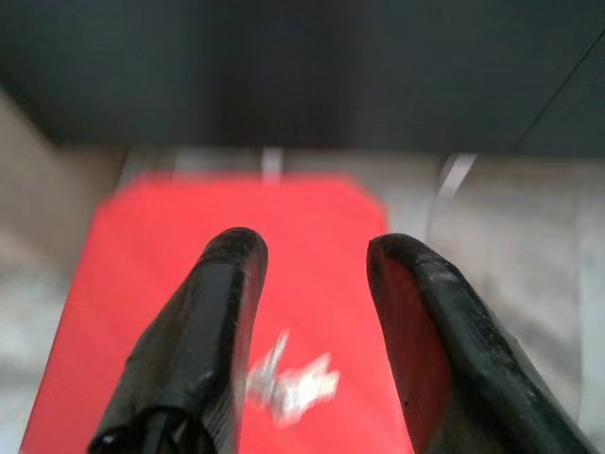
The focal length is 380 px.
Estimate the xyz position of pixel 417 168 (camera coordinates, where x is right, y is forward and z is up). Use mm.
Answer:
(266, 885, 130)

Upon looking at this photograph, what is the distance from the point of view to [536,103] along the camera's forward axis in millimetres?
519

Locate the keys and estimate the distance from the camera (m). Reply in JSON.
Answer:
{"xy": [288, 383], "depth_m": 0.236}

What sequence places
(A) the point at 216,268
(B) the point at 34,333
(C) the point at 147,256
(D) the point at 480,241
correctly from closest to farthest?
1. (A) the point at 216,268
2. (C) the point at 147,256
3. (B) the point at 34,333
4. (D) the point at 480,241

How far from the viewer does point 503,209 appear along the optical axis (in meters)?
0.83

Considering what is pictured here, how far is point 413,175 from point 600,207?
1.351ft

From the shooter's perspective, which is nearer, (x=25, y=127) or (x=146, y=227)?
(x=146, y=227)

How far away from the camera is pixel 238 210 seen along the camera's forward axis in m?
0.31

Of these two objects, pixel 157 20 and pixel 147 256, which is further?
pixel 157 20

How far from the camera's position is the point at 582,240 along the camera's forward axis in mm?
795

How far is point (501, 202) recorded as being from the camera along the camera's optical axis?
839 millimetres

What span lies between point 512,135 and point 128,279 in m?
0.57

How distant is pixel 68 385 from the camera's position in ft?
0.81

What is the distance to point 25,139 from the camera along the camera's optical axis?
1.892ft

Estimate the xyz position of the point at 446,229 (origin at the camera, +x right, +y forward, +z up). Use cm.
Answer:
(30.7, 81.2, -1.1)

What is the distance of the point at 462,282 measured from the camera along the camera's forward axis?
0.07m

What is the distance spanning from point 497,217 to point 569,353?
0.961 ft

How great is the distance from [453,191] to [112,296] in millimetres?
762
